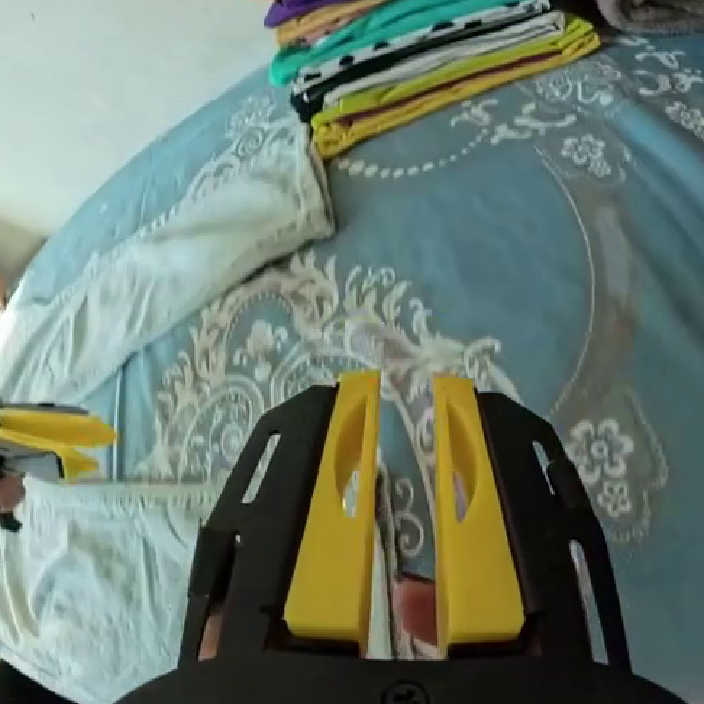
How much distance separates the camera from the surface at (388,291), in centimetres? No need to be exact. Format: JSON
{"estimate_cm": 39}

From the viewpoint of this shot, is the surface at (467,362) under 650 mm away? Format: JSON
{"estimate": true}

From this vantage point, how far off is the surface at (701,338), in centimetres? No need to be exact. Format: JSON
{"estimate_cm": 23}

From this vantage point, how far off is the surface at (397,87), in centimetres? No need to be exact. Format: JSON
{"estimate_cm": 47}

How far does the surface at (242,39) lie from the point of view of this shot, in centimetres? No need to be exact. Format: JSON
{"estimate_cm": 78}

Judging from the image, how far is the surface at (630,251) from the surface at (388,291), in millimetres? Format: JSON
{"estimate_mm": 223}

